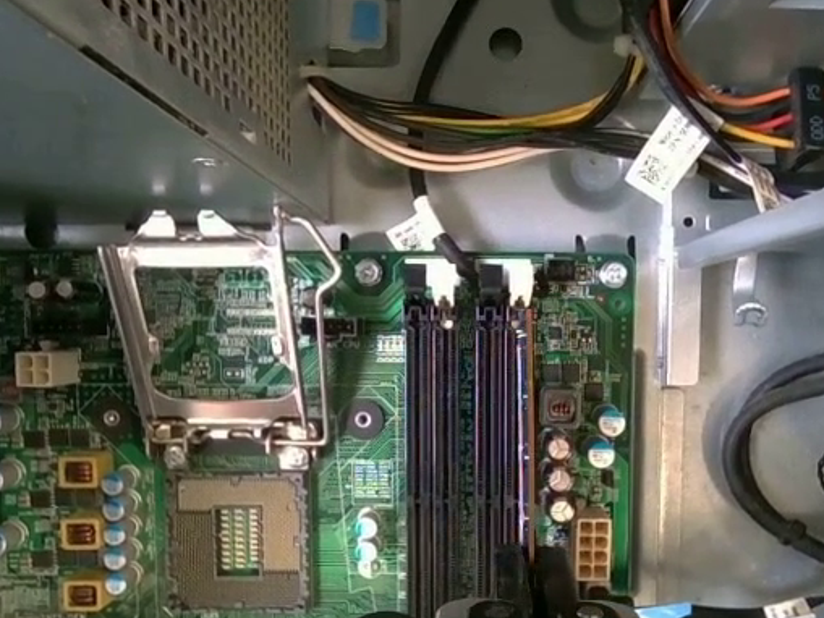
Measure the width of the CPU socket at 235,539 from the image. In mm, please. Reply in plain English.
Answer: To grasp the CPU socket at 235,539, the gripper must open about 40 mm.
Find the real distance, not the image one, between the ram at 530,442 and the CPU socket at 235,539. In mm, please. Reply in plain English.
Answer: In the real scene, the ram at 530,442 and the CPU socket at 235,539 are separated by 94 mm, point to point.
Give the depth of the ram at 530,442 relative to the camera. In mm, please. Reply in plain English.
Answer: The estimated depth of the ram at 530,442 from the camera is 184 mm.
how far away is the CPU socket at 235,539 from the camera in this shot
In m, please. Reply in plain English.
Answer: The camera sees the CPU socket at 235,539 at a depth of 0.192 m.
